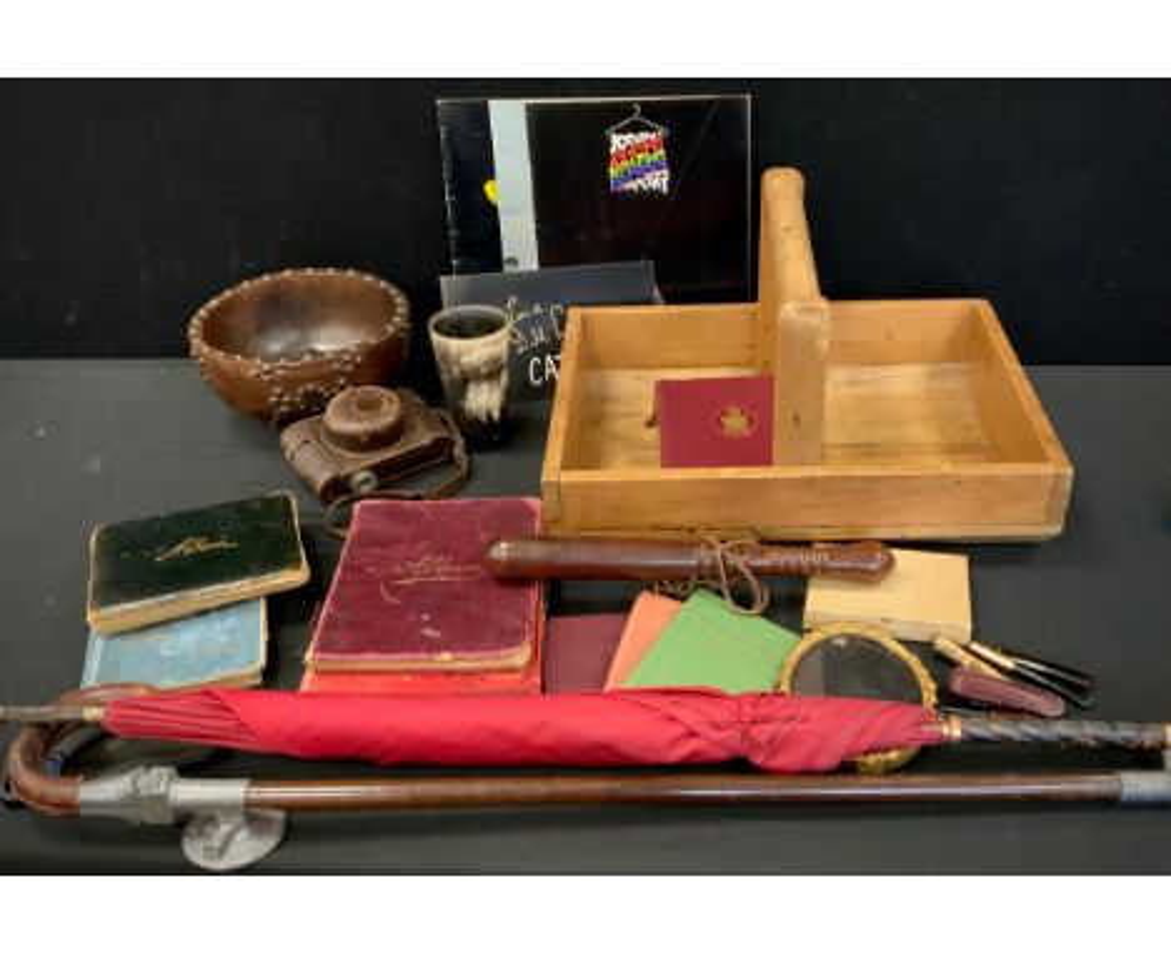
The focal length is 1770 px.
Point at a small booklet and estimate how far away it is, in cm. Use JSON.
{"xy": [193, 561], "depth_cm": 140.3}
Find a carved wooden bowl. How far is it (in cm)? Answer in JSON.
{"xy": [299, 341], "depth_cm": 169.1}
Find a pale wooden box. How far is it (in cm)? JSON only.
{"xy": [836, 416], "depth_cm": 158.7}
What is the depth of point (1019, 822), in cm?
125.1
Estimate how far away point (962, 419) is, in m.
1.574
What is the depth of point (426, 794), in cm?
124.8
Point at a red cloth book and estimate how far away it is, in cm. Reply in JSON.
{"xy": [429, 591], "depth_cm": 138.6}
